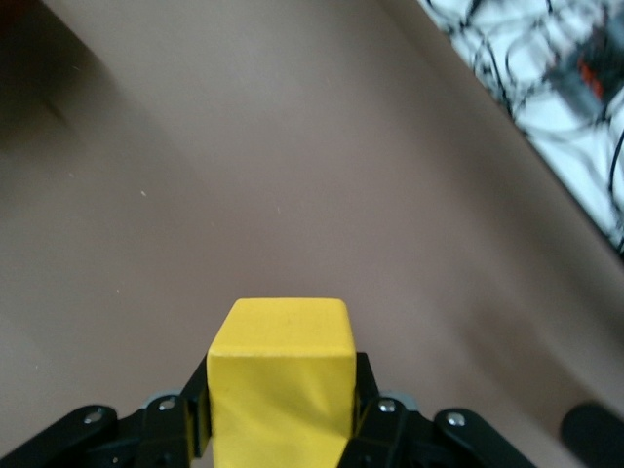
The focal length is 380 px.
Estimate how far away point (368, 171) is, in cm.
52.5
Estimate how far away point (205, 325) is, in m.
0.550
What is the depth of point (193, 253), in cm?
53.7
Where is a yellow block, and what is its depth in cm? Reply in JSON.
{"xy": [280, 353], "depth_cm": 12.3}
